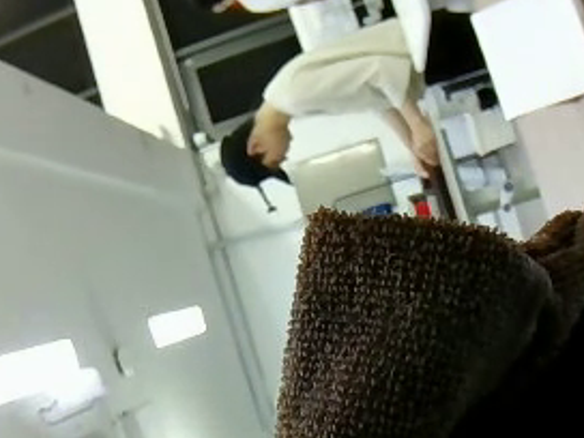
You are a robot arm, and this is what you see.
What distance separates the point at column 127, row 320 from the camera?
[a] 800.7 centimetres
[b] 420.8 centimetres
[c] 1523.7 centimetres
[b] 420.8 centimetres
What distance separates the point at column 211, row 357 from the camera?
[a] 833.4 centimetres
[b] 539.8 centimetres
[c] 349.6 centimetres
[b] 539.8 centimetres
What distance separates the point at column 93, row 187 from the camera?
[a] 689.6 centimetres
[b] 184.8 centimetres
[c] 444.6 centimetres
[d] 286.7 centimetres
[c] 444.6 centimetres
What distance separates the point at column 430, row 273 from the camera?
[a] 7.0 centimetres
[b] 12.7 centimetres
[b] 12.7 centimetres
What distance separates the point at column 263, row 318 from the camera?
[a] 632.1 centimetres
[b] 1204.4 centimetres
[a] 632.1 centimetres
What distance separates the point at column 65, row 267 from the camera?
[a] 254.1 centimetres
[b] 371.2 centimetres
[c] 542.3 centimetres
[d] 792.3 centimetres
[b] 371.2 centimetres
